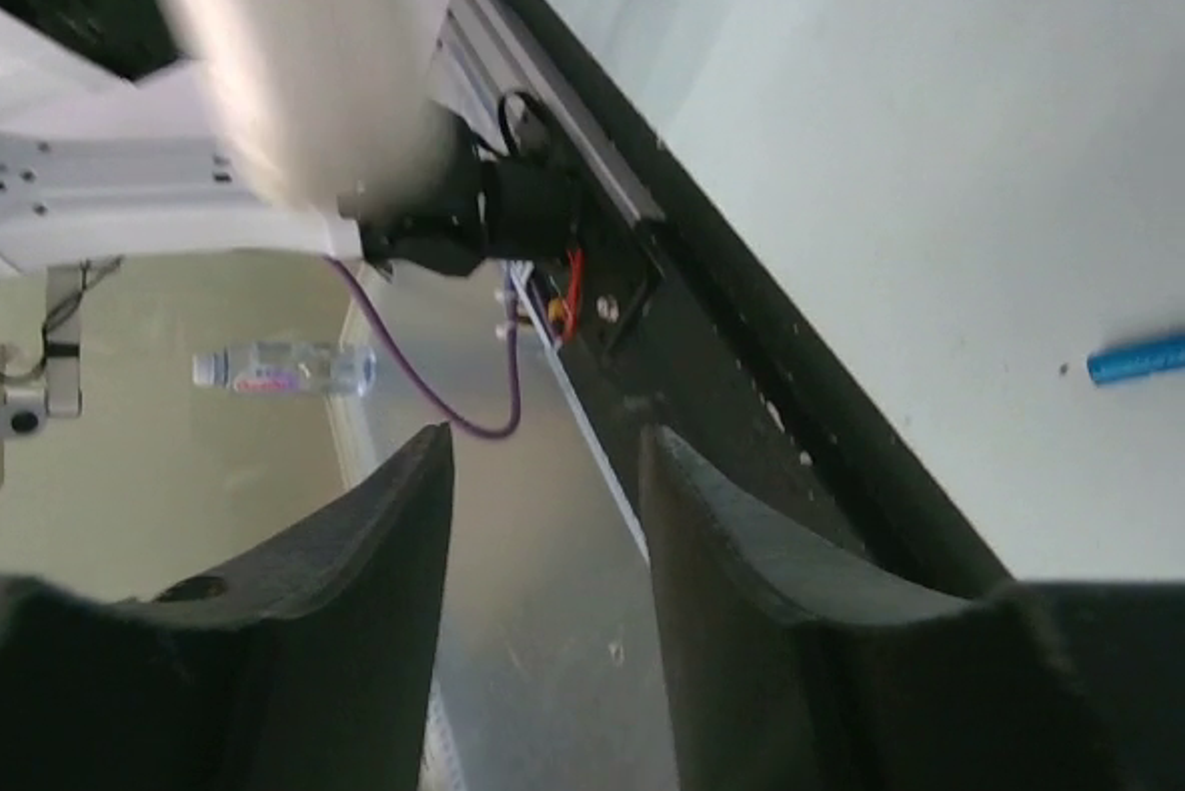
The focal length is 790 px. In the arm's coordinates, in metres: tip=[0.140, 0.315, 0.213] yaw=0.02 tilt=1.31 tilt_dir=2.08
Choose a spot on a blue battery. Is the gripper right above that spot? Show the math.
Blue battery: at (1129, 361)
Where the gripper would land: (1087, 437)
Offset right in the picture ≈ 0.016 m
Offset up in the picture ≈ 0.022 m
Picture right, in the arm's axes = (cos(yaw), sin(yaw)) = (cos(0.02), sin(0.02)) = (1.000, 0.020)
Picture up, in the arm's axes = (-sin(yaw), cos(yaw)) = (-0.020, 1.000)
Move = offset right × picture right + offset up × picture up = 0.016 × (1.000, 0.020) + 0.022 × (-0.020, 1.000) = (0.016, 0.022) m
Goal = tip + move = (0.140, 0.315) + (0.016, 0.022) = (0.156, 0.337) m
Distance to move = √(0.016² + 0.022²) = 0.027 m
Lined up (within 0.02 m)? 0.027 ≥ 0.02, so no
